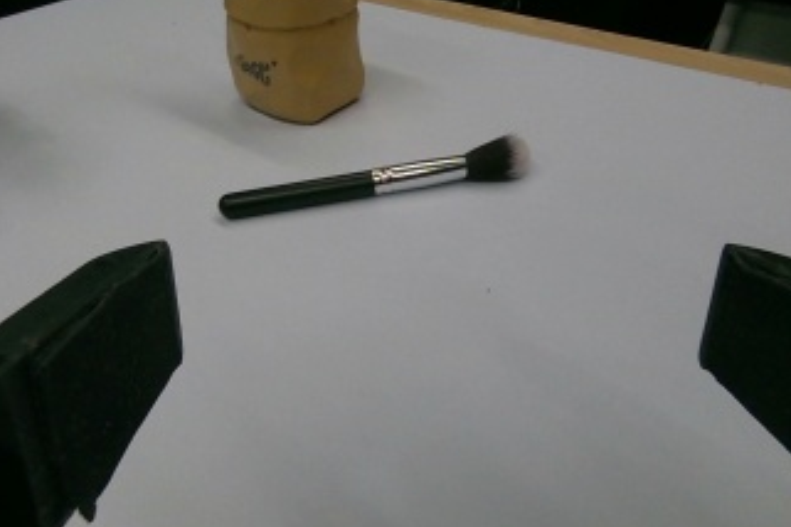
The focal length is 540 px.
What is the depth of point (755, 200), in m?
0.25
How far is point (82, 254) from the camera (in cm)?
24.1
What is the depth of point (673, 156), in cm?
28.0
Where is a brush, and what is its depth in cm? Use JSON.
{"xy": [373, 178], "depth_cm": 25.6}
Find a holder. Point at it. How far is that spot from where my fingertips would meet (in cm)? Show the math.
Where the fingertips would meet: pixel (433, 270), depth ~ 11.2 cm
Holder: pixel (294, 45), depth ~ 29.1 cm
Forward = object depth - fingertip depth = 29.1 - 11.2 = 17.9 cm
Right of the fingertips ~ -6.1 cm
Down from the fingertips ~ -11.2 cm
Distance = sqrt(forward**2 + right**2 + down**2) = sqrt(17.9**2 + (-6.1)**2 + (-11.2)**2) = 22.0 cm
